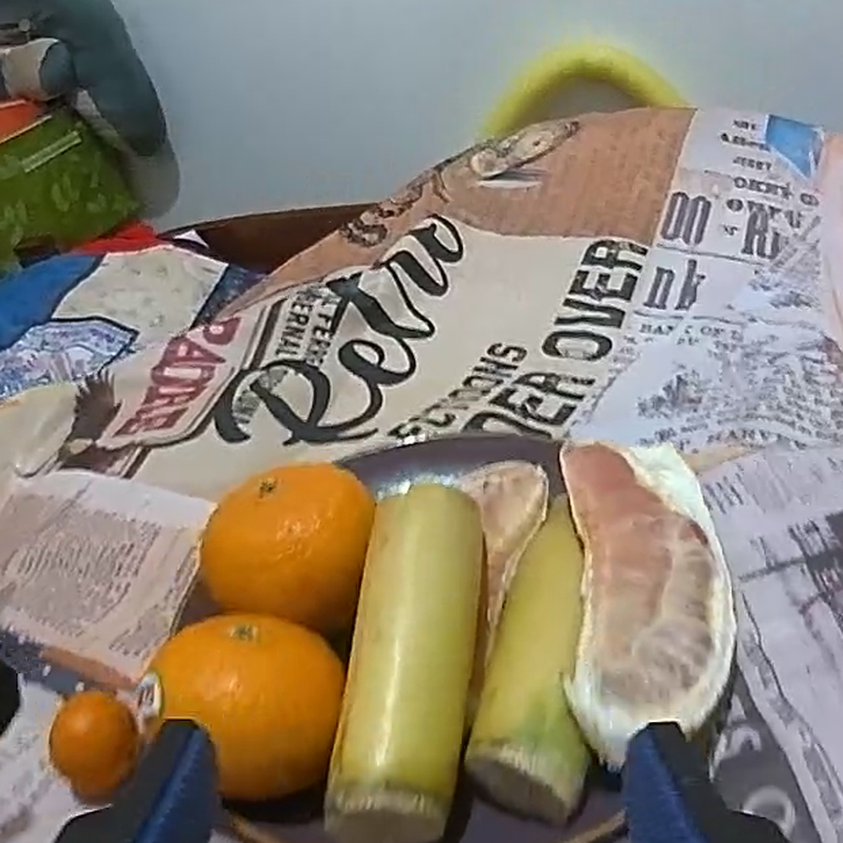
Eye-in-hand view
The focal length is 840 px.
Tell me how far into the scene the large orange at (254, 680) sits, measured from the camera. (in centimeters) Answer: about 22.5 centimeters
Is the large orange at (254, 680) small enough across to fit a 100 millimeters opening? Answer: yes
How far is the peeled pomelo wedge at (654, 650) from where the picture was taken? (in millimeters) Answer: about 229 millimeters
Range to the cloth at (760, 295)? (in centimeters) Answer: about 48.3 centimeters
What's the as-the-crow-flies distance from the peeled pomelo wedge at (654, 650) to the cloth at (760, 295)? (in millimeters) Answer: about 348 millimeters
